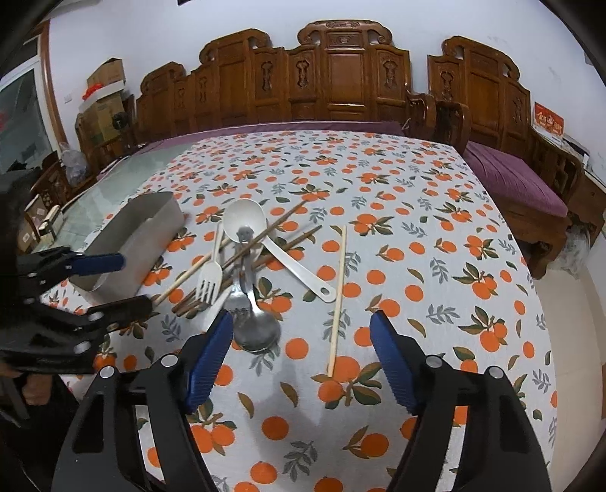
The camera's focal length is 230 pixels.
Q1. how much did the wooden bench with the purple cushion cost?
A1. can't tell from a photo

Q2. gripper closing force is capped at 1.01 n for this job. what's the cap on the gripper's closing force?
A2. the closing force is capped at 1.01 n.

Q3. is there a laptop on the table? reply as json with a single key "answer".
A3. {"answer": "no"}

Q4. how far away is the orange-print tablecloth located at [417, 235] from the camera in this shot
A4. 28.4 centimeters.

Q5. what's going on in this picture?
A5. robot grippers are positioned over a table with a fruit-patterned cloth, where a pile of utensils and chopsticks lies next to a grey tray, with carved wooden seating behind.

